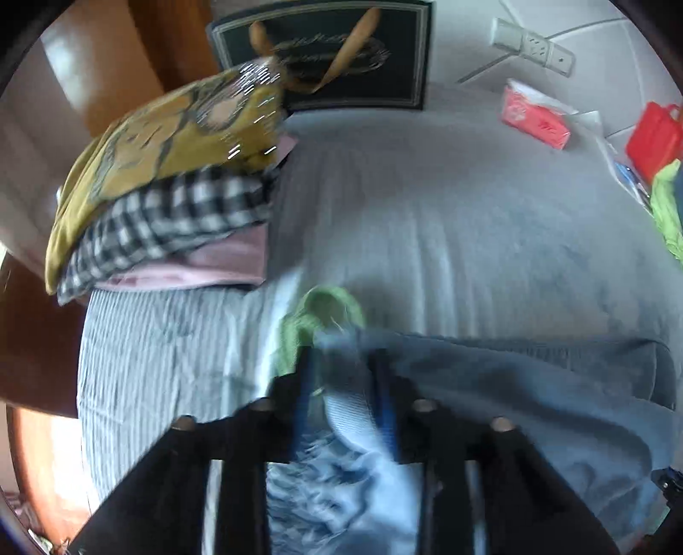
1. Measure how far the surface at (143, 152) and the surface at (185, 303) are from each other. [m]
~0.134 m
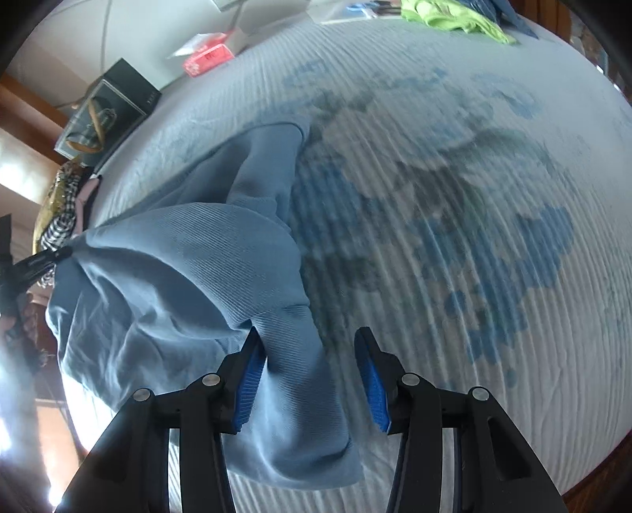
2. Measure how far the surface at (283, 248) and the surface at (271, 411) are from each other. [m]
~0.084 m
